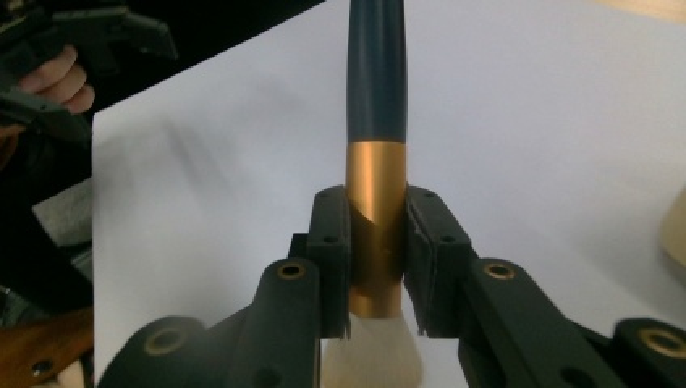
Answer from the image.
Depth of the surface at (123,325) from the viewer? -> around 235 millimetres
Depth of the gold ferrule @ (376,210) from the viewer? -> around 83 millimetres
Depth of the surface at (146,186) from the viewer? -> around 325 millimetres
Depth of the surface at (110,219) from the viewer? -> around 308 millimetres
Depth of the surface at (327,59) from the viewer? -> around 387 millimetres
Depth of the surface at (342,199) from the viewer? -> around 86 millimetres
